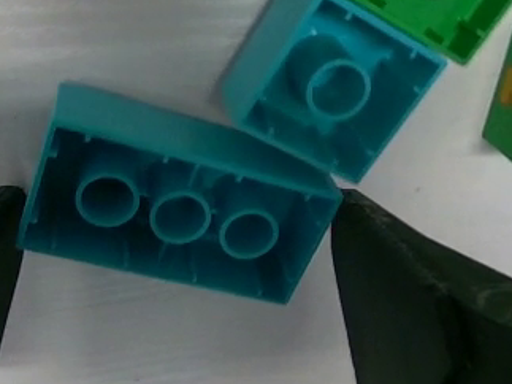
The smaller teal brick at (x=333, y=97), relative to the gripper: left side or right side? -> right
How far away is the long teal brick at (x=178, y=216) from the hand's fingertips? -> around 1.5 cm
